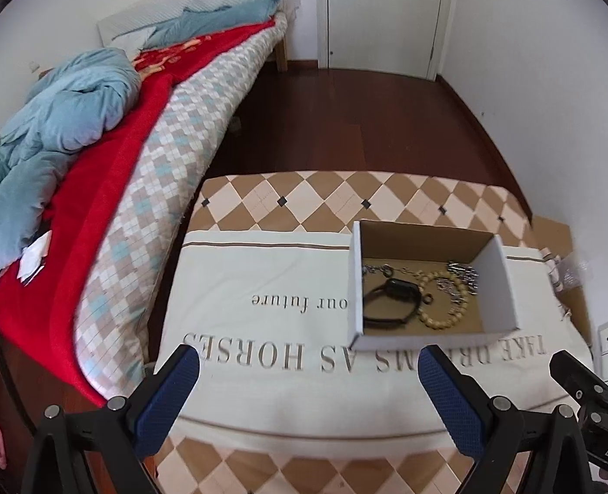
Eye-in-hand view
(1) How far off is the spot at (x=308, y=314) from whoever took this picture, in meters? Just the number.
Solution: 0.293
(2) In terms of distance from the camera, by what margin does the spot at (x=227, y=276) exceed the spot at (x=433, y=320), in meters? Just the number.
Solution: 0.049
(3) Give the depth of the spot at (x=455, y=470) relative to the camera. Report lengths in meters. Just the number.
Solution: 0.179
